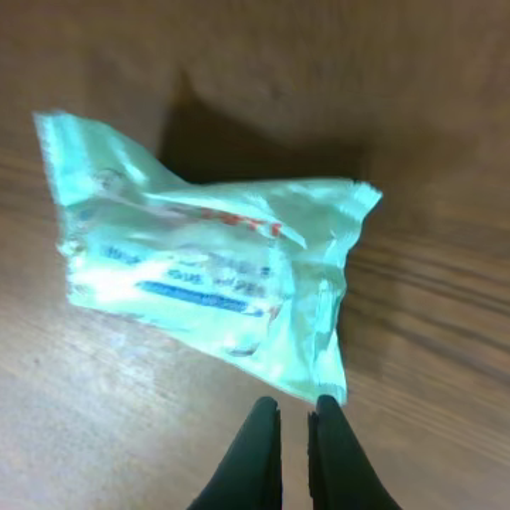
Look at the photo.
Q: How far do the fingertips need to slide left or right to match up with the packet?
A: 2.3 centimetres to the left
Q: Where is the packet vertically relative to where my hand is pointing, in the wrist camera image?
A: 1.1 centimetres up
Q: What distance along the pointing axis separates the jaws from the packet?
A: About 5.5 centimetres
